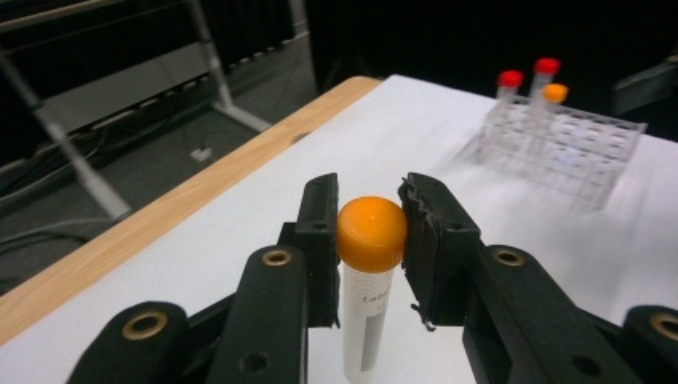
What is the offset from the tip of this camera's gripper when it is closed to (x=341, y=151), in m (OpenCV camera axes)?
(-0.006, -0.070, 0.414)

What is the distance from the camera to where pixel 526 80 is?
1035mm

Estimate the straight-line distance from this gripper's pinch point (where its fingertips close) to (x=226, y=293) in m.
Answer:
0.292

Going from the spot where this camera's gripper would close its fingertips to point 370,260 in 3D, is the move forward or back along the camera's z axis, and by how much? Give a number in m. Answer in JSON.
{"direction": "back", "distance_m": 0.027}

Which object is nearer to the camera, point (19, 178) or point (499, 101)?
point (499, 101)

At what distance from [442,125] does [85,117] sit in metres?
1.558

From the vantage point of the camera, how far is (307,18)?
1482 mm

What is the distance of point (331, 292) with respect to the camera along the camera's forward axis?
3.06 inches

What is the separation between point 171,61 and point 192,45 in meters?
0.131

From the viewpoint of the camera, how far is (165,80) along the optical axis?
165.5 centimetres

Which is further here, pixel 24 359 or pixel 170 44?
pixel 170 44

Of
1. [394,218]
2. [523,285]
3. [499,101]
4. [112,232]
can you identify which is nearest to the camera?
[523,285]

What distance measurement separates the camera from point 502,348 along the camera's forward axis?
6.4cm

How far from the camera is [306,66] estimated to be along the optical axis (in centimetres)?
229.3

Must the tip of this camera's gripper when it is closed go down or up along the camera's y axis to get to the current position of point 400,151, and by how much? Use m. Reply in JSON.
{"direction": "up", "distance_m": 0.069}

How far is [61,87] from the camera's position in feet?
4.912

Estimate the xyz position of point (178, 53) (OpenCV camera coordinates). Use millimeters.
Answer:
(-764, -661, 1640)

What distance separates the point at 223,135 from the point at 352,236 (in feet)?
5.862

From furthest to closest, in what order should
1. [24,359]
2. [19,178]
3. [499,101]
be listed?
1. [19,178]
2. [499,101]
3. [24,359]

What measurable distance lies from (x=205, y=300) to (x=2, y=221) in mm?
1644

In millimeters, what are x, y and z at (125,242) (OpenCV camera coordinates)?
(-278, 64, 448)

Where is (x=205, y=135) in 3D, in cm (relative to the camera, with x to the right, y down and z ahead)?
(-68.1, -29.3, 176.5)

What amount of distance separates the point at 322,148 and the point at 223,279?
25.0 cm

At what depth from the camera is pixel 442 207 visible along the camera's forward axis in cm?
8.1

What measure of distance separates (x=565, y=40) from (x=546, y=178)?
0.694 m

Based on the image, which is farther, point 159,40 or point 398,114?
point 159,40

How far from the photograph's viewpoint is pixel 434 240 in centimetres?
7.6
